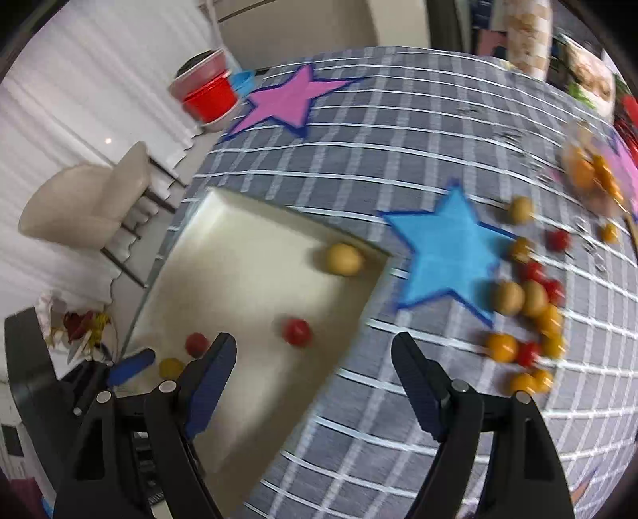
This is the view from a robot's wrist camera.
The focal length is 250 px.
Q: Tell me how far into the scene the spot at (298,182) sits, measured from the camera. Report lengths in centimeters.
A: 24.3cm.
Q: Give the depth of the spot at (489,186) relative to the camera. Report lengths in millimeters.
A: 178mm.
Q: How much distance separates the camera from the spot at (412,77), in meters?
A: 0.254m.
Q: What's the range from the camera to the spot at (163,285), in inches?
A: 9.4in.
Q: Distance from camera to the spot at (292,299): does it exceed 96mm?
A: Yes.
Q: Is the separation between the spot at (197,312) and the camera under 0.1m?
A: No.
